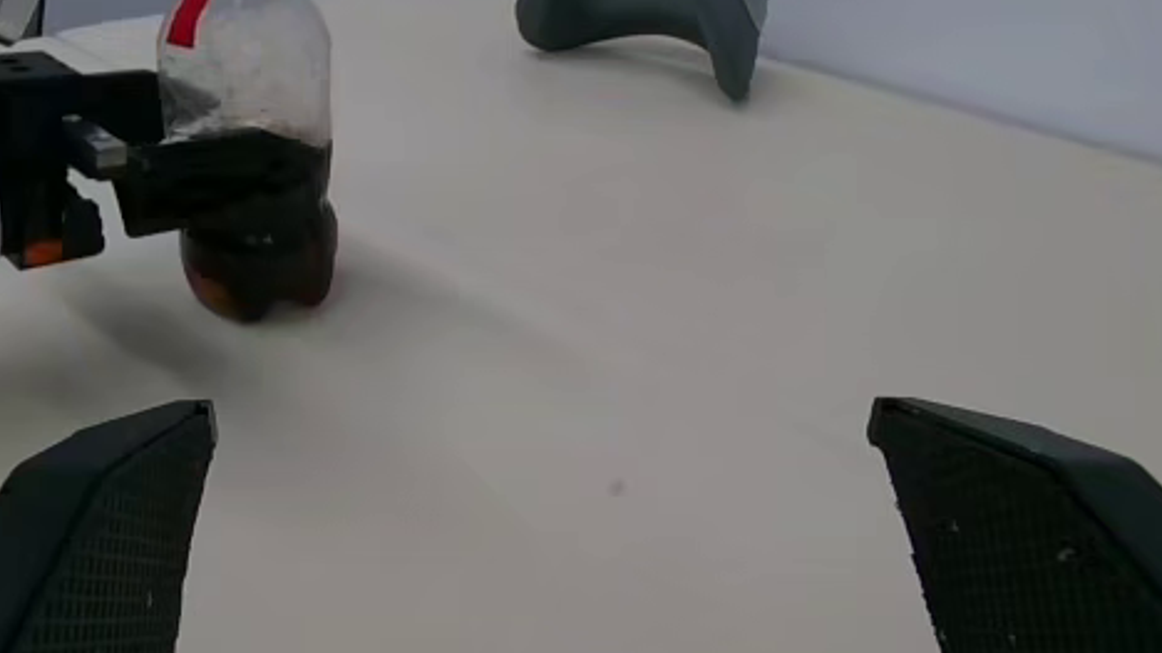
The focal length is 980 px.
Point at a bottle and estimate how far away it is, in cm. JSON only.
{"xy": [247, 45], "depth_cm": 32.3}
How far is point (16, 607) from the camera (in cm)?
6.2
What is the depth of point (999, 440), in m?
0.08
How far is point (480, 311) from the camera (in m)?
0.42
